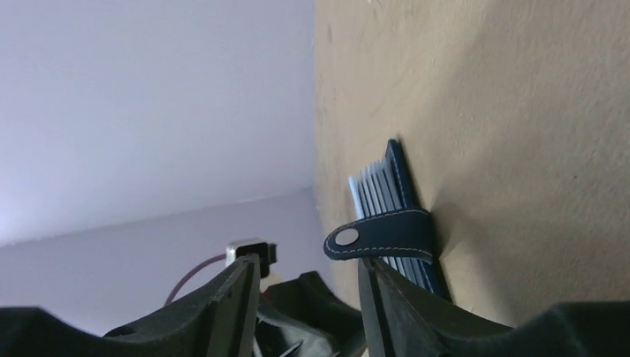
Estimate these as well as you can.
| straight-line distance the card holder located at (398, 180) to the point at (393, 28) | 6.9 centimetres |
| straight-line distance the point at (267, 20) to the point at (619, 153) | 40.8 centimetres |
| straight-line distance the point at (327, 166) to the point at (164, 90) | 23.8 centimetres |
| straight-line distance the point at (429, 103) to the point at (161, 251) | 84.3 centimetres |
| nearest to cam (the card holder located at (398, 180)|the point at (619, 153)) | the point at (619, 153) |
